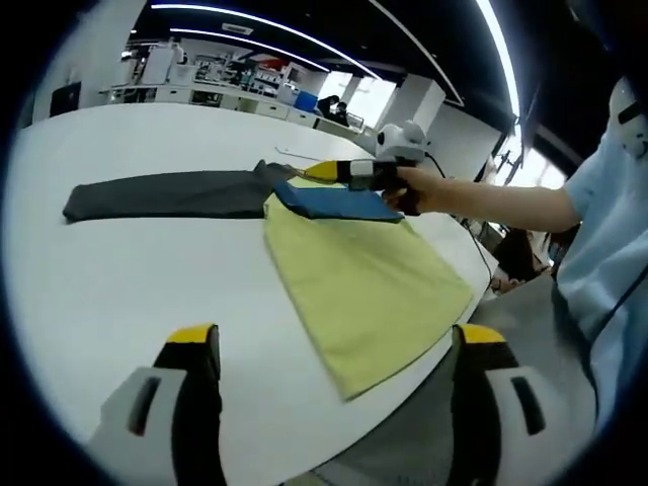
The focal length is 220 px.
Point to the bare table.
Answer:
[122,273]

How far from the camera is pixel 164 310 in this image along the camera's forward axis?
0.123m

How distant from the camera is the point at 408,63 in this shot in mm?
3249

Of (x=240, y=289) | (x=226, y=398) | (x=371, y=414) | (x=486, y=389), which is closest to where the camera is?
(x=486, y=389)

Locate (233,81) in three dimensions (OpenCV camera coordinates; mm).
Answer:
(-2689, -4189, 4105)

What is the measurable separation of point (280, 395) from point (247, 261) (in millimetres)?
136

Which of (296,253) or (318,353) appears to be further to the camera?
(296,253)

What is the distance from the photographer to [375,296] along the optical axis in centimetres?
24.9

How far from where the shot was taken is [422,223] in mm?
575

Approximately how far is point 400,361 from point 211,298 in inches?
7.47

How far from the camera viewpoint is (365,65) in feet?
14.216

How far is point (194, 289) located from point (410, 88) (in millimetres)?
5141

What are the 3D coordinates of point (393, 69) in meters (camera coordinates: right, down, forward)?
(1.462, -4.126, 3.873)

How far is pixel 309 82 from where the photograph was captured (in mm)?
5657

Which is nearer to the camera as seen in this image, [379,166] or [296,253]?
[296,253]

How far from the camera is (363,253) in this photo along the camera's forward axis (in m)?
0.311

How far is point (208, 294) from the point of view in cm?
15.7

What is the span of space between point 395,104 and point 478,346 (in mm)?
5112
